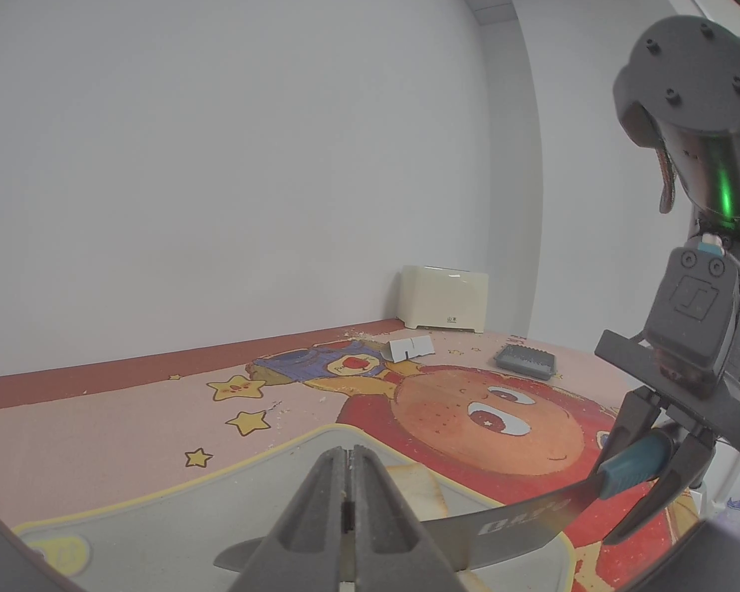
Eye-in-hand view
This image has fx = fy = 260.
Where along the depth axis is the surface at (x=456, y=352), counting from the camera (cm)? 48.7 centimetres
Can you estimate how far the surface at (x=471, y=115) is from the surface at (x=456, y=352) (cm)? 118.6 centimetres
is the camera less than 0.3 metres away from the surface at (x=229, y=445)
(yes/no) yes
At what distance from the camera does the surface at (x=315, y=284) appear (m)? 0.526 metres
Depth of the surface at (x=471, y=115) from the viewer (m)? 1.084 metres
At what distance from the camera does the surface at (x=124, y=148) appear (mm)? 228 millimetres
